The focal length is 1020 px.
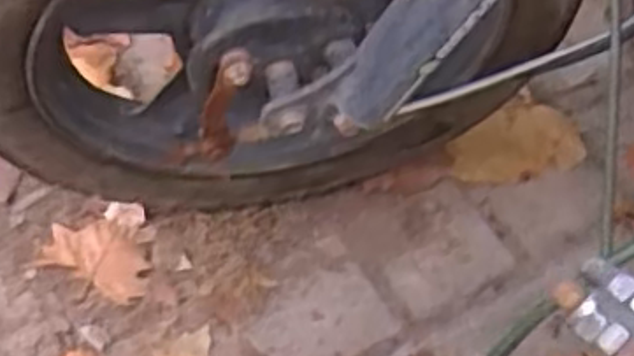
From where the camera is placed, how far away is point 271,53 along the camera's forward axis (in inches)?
22.21

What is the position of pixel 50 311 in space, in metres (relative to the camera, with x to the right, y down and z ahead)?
(-0.181, 0.091, 0.690)

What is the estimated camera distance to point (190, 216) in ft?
2.365

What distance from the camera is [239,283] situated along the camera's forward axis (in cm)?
70.1

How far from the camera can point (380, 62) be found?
51.9cm

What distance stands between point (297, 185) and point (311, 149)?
0.034 meters

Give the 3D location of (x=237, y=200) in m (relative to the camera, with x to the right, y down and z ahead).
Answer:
(-0.056, 0.016, 0.718)

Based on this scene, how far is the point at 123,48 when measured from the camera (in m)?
0.816

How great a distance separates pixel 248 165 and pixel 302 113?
0.478 feet

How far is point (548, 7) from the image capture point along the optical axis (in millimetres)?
580

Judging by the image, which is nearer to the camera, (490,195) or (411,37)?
(411,37)

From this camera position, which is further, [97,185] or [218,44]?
[97,185]

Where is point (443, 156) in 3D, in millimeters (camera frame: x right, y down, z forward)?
(94, -16, 758)

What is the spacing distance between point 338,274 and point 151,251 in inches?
5.16

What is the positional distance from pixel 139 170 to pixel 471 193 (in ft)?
0.803

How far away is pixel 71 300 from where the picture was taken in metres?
0.693

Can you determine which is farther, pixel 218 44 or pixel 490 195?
pixel 490 195

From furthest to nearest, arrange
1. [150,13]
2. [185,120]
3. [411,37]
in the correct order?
1. [185,120]
2. [150,13]
3. [411,37]

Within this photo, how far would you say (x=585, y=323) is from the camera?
182 millimetres

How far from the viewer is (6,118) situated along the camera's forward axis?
56.7cm

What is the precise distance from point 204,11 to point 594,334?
41.0 cm

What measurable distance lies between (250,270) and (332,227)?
69 mm

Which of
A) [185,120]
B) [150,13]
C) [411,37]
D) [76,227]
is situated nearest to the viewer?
[411,37]
